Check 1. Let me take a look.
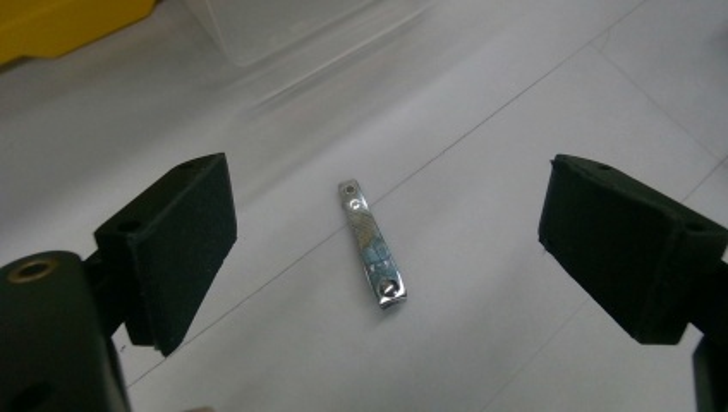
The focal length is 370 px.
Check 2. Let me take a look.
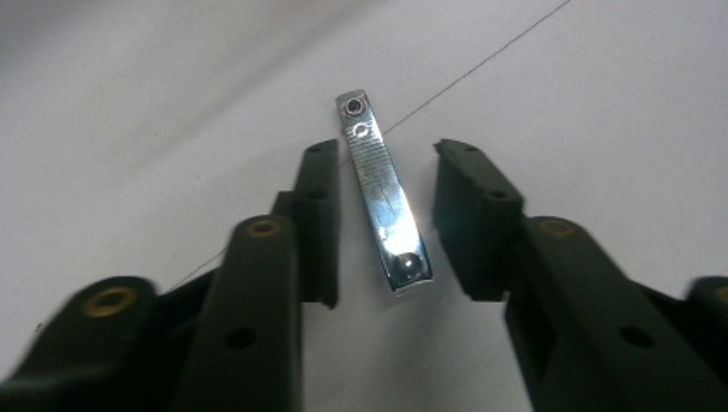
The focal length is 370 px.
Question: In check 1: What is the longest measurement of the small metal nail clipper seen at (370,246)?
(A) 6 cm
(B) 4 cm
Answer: A

